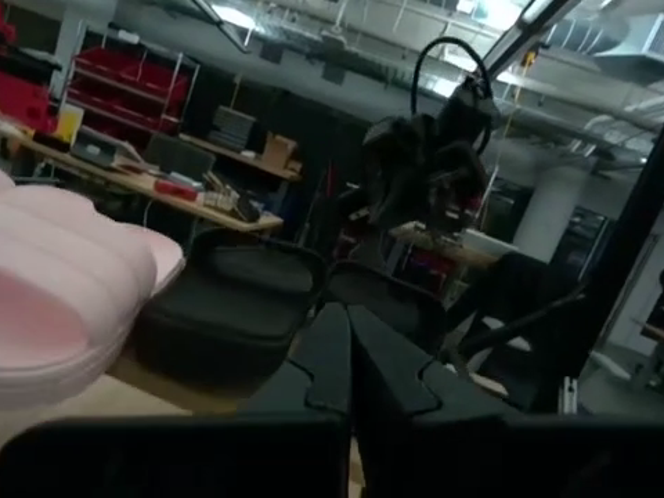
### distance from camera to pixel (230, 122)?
4746 millimeters or so.

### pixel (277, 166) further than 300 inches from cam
no

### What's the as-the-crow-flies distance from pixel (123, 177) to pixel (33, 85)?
I get 946 millimeters.

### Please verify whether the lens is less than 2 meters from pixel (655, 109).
no

